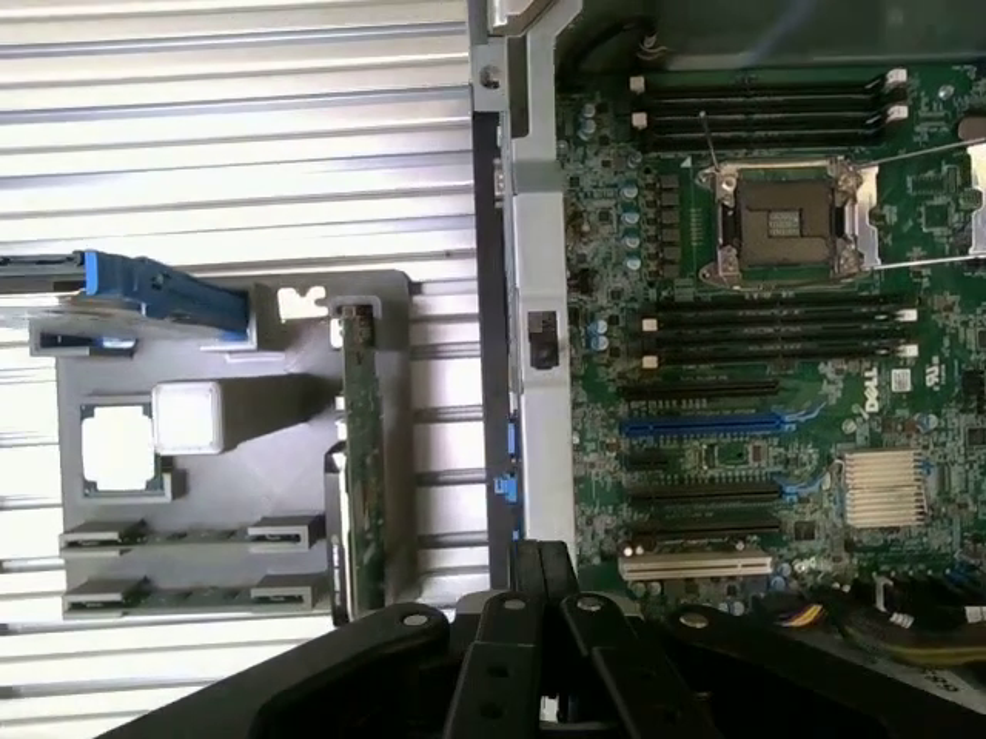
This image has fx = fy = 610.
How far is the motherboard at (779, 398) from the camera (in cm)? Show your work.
Real size ~ 30.6 cm
Endpoints: (770, 71), (785, 591)
Apparent size = sqrt((785 - 770)**2 + (591 - 71)**2) = 520 px
Depth = focal length * real size / apparent size = 610 * 30.6 / 520 = 35.9 cm
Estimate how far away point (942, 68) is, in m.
0.353
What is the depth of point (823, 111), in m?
0.351
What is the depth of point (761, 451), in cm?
35.9
